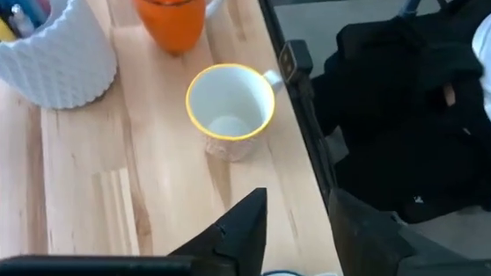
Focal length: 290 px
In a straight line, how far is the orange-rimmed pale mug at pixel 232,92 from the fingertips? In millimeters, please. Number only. 237
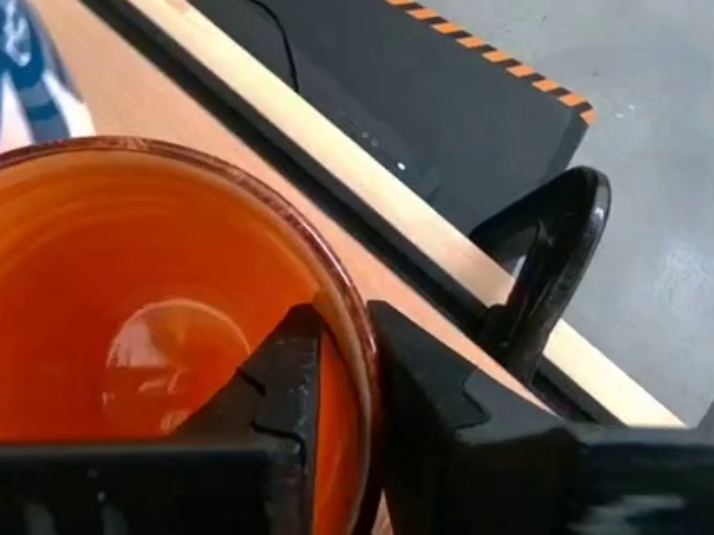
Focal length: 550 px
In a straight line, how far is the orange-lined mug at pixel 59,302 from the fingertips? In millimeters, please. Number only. 65
